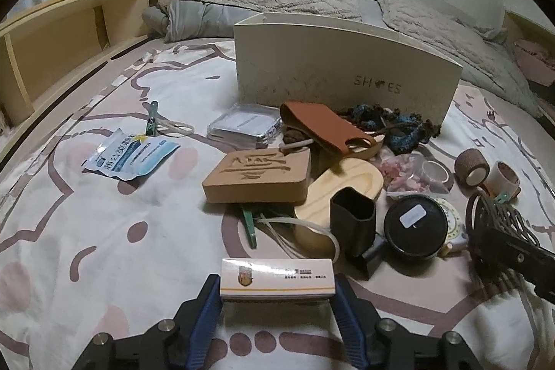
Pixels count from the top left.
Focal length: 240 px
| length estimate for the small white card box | 5.4 cm. |
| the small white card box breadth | 2.0 cm. |
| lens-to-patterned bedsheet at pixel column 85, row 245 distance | 13.5 cm. |
